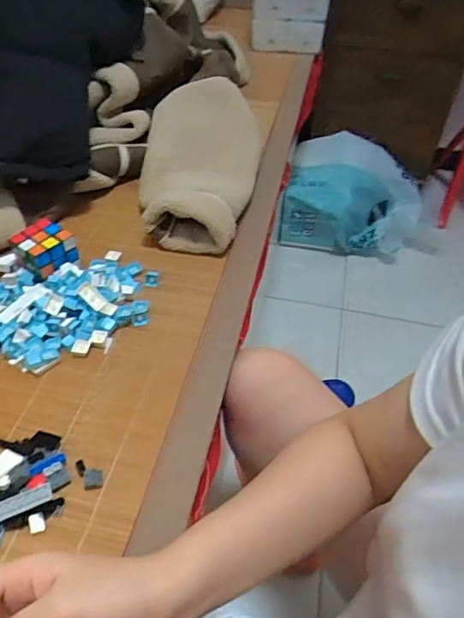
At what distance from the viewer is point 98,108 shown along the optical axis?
861 mm

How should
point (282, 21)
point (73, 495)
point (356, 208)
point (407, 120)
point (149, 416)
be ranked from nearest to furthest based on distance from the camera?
point (73, 495) < point (149, 416) < point (282, 21) < point (356, 208) < point (407, 120)

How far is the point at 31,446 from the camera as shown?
1.604 ft

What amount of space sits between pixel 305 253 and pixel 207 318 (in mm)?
896

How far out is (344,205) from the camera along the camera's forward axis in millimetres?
1391

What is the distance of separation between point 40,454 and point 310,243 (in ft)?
3.709

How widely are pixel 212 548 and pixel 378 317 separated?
1.111m

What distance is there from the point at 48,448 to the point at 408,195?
1.393m

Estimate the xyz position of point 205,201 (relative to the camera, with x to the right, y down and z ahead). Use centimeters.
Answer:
(-3.9, -15.6, 70.8)

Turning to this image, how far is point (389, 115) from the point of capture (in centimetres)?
154.4

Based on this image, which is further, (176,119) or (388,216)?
(388,216)

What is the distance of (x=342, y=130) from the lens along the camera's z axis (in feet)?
5.002

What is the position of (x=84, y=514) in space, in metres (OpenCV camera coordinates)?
(-0.137, 0.192, 0.453)

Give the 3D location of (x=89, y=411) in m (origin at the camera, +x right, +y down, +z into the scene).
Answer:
(-0.153, 0.110, 0.524)

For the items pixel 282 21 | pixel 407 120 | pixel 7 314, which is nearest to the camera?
pixel 7 314

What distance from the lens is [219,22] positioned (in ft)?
4.724

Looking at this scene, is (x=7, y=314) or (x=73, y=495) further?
(x=7, y=314)

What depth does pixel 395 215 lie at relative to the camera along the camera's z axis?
5.065ft

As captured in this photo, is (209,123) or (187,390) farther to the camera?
(209,123)

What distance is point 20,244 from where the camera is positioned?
2.076ft

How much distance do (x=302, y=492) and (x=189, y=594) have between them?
0.111m

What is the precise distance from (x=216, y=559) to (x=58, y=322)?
377mm

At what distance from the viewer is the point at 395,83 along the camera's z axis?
1.464 m
